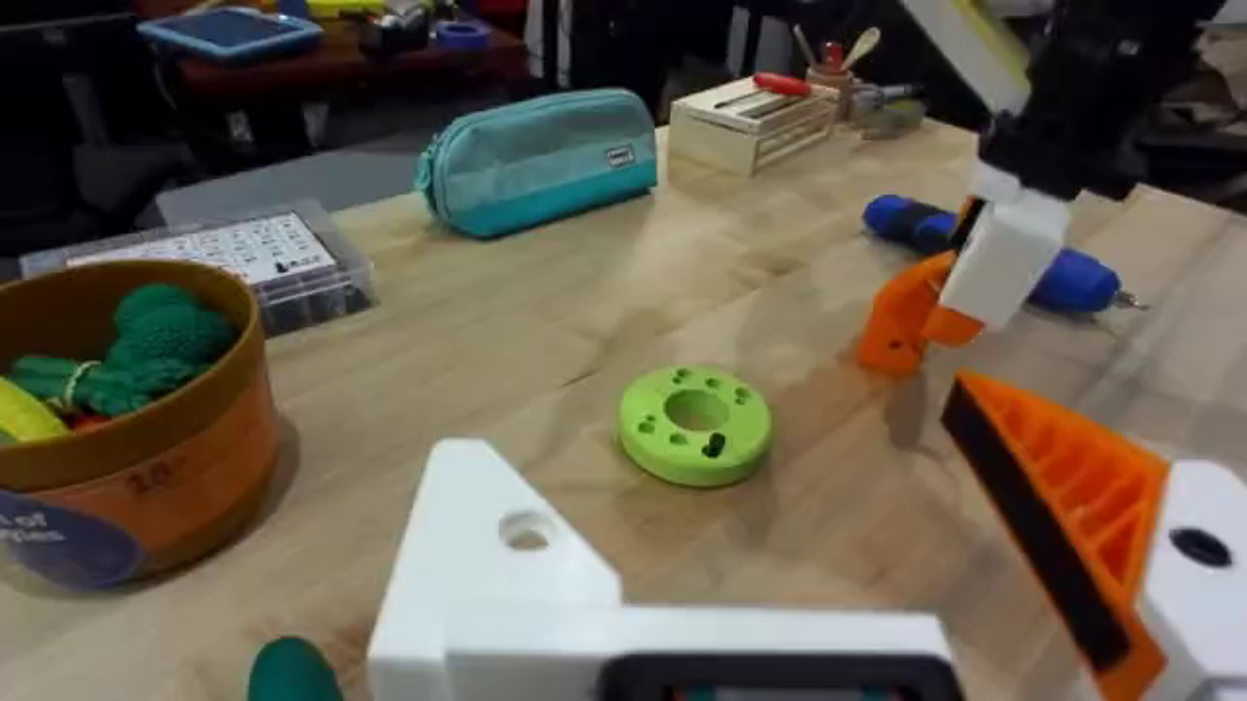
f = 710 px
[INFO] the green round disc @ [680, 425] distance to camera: 0.422 m.
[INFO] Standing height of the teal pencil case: 0.095 m.
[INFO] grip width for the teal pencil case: 0.101 m.
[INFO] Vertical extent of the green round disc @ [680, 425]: 0.025 m.
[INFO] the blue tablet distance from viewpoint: 1.225 m.
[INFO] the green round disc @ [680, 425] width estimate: 0.086 m.
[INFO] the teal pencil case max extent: 0.224 m.
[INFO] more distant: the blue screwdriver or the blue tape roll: The blue tape roll.
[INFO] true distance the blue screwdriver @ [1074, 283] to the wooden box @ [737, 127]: 0.351 m.
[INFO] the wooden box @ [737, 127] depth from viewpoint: 0.740 m.
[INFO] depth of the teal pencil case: 0.590 m.
